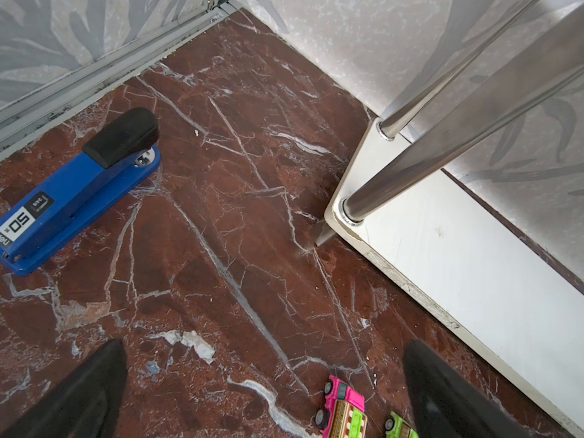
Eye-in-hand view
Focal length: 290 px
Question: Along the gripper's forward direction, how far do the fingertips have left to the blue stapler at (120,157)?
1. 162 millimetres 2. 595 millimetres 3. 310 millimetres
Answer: 1.

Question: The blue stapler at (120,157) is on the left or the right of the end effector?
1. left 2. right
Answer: 1.

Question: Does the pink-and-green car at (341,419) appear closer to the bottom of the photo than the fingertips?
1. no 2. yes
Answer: 2.

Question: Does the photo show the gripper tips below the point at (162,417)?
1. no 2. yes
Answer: 1.

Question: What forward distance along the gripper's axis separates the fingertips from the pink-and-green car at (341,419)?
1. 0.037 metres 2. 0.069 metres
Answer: 2.

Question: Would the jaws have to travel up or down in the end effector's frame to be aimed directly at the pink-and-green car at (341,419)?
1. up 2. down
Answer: 2.

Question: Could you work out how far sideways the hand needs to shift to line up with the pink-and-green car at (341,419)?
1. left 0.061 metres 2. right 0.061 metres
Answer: 2.

